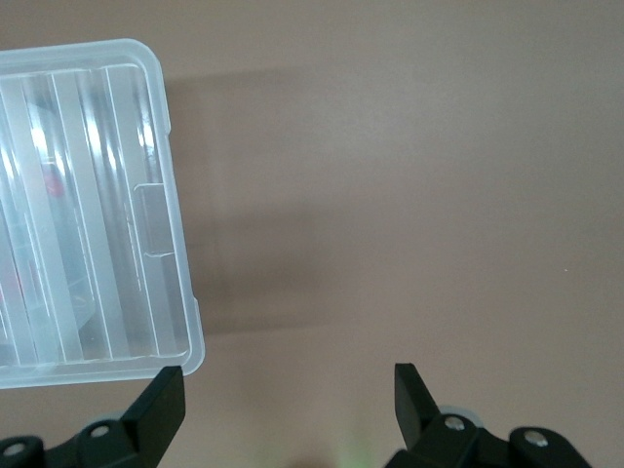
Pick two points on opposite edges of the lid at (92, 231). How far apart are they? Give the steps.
True span ≈ 39.1 cm
Edge pixels: (79, 44), (103, 380)
Span in the image = √((103 − 79)² + (380 − 44)²) = 337 px
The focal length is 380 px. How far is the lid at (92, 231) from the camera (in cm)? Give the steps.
Distance from the camera = focal length × true span ÷ span in the image = 380 × 39.1 ÷ 337 = 44.1 cm
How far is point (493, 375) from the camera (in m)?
0.660
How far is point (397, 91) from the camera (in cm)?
57.0
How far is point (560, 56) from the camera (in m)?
0.555
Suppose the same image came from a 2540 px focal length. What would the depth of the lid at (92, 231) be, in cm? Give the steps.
Distance from the camera = focal length × true span ÷ span in the image = 2540 × 39.1 ÷ 337 = 294.7 cm
